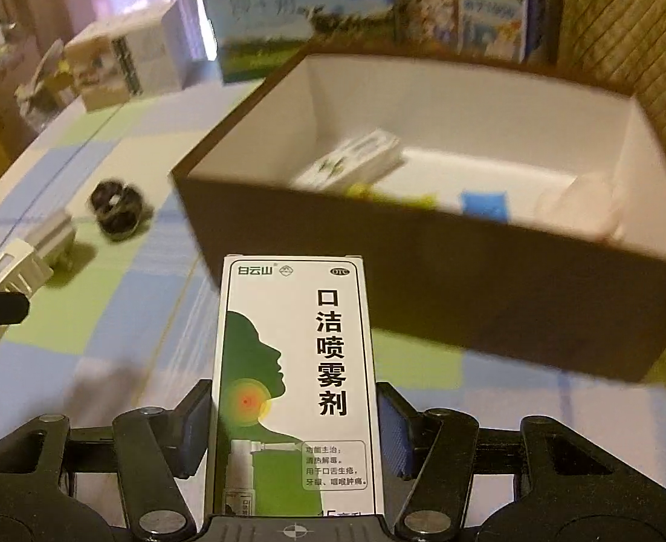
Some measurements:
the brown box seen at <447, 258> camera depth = 0.252 metres.
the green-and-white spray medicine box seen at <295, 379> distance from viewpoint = 0.134 metres.
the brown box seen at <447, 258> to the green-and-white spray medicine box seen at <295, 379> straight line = 0.145 metres.
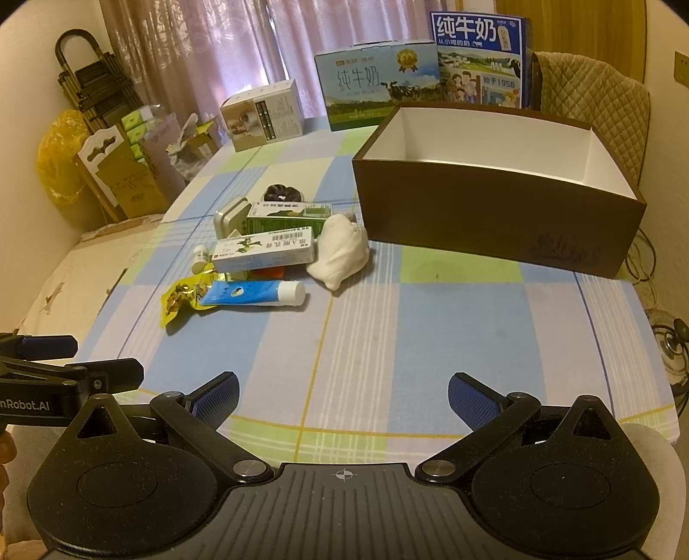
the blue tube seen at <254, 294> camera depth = 0.373 metres.
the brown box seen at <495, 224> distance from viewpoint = 0.327 metres.
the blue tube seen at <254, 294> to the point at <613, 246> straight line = 0.431 metres.
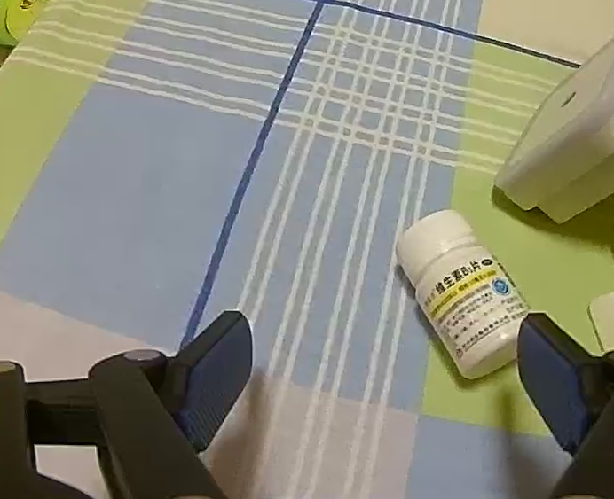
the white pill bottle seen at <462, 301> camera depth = 0.185 metres.
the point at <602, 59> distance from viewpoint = 0.207 metres.
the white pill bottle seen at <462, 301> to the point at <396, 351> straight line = 0.030 metres.
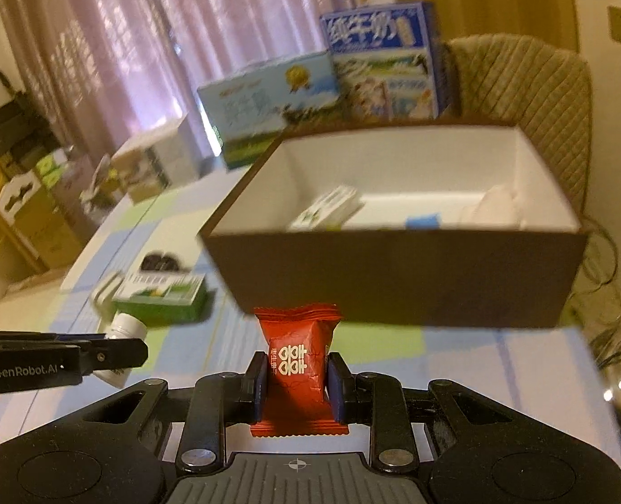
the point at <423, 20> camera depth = 0.478 metres.
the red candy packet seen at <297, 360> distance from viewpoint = 0.129 metres.
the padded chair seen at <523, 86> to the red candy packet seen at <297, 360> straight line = 0.825 metres.
